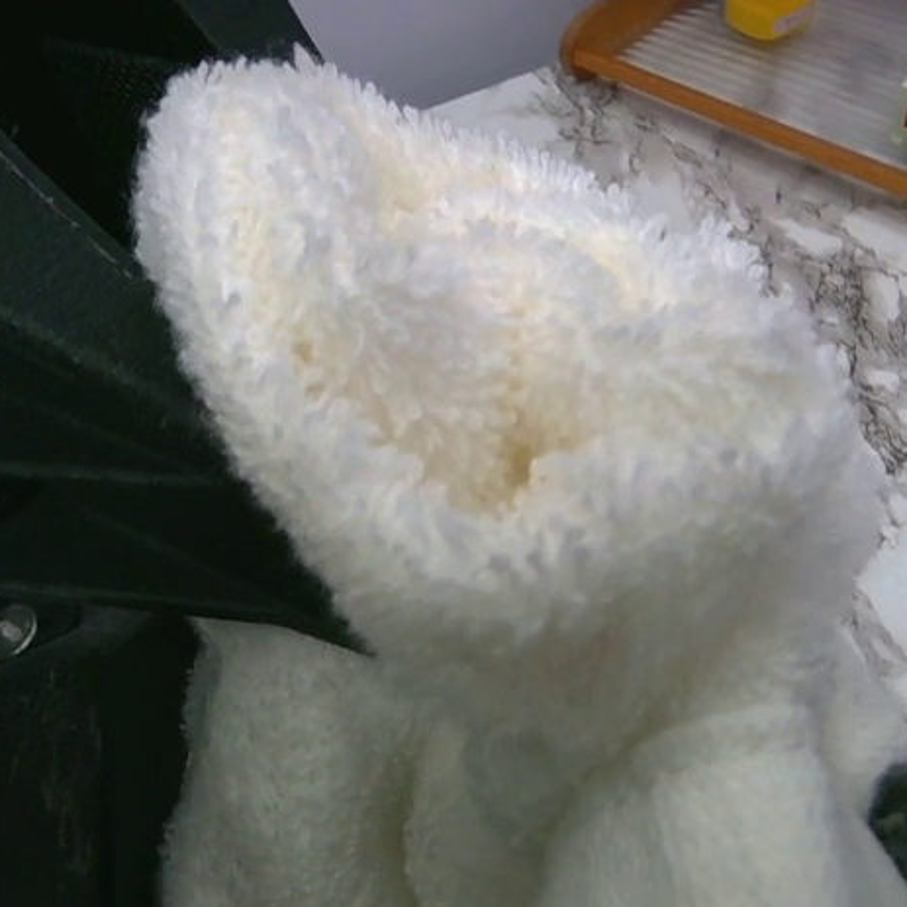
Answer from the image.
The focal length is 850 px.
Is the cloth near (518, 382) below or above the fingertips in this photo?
above
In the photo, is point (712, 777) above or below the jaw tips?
below
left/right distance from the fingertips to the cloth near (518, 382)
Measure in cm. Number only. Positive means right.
1.2
